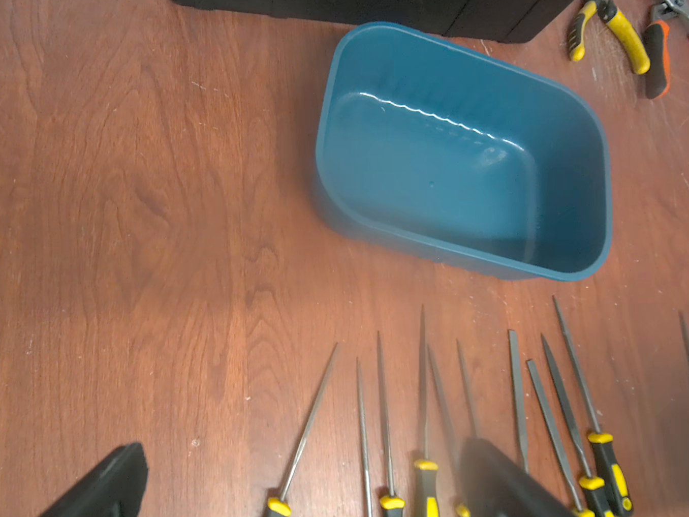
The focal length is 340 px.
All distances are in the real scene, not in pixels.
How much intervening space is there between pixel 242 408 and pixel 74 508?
0.665 feet

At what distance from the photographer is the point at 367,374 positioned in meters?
0.28

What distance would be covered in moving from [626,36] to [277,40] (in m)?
0.42

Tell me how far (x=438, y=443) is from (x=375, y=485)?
60mm

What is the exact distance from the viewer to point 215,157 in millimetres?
282

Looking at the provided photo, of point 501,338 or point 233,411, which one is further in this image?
point 501,338

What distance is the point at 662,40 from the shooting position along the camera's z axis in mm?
448

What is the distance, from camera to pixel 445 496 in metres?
0.28

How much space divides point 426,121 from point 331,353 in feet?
0.74

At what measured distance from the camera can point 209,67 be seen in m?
0.30

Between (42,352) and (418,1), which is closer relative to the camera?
(42,352)

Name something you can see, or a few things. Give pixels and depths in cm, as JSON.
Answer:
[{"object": "table", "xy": [36, 210], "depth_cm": 23.4}, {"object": "storage box", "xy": [432, 84], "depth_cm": 31.8}]

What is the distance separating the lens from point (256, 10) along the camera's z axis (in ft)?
1.03

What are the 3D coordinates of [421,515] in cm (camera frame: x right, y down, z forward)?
(5.6, 18.0, 26.4)

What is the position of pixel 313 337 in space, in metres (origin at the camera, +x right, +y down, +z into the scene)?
(-0.027, 0.060, 0.276)

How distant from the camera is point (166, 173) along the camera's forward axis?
268 mm

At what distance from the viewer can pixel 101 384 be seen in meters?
0.23

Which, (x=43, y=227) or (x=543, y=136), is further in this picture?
(x=543, y=136)
